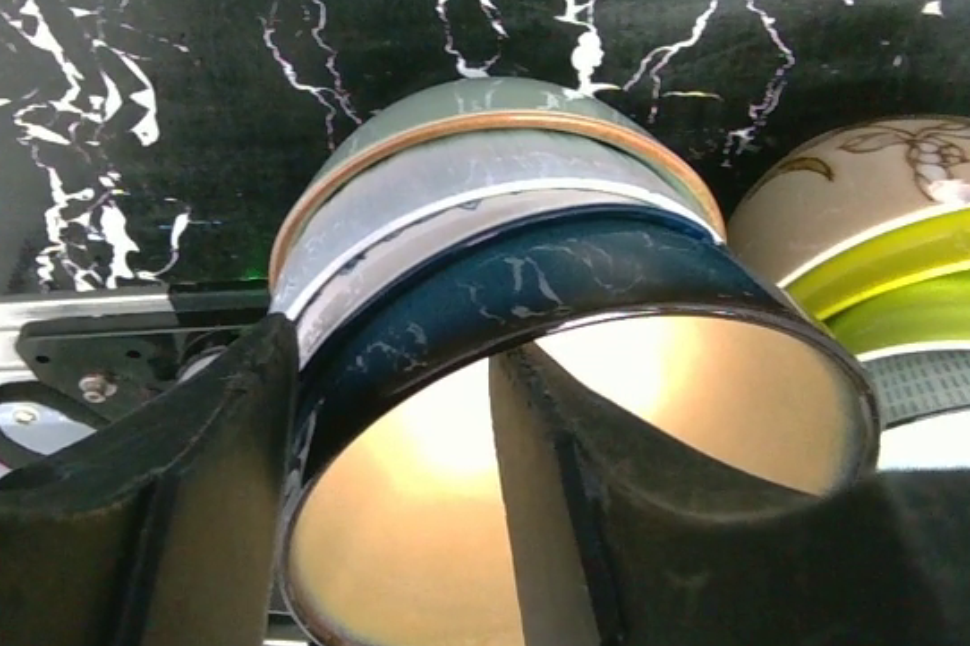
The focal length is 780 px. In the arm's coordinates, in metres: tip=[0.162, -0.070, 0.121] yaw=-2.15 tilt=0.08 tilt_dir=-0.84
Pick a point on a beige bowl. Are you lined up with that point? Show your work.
Beige bowl: at (883, 174)
Where the gripper would land: (387, 35)
Offset right in the picture ≈ 0.131 m
Offset up in the picture ≈ -0.014 m
Picture right, in the arm's axes = (cos(yaw), sin(yaw)) = (cos(-2.15), sin(-2.15)) = (-0.547, -0.837)
Picture up, in the arm's axes = (-sin(yaw), cos(yaw)) = (0.837, -0.547)
Move = offset right × picture right + offset up × picture up = 0.131 × (-0.547, -0.837) + (-0.014) × (0.837, -0.547) = (-0.083, -0.102) m
New position = tip + move = (0.162, -0.070) + (-0.083, -0.102) = (0.079, -0.172) m
Distance to move = √((-0.083)² + (-0.102)²) = 0.132 m
Lined up (within 0.02 m)? 0.132 ≥ 0.02, so no
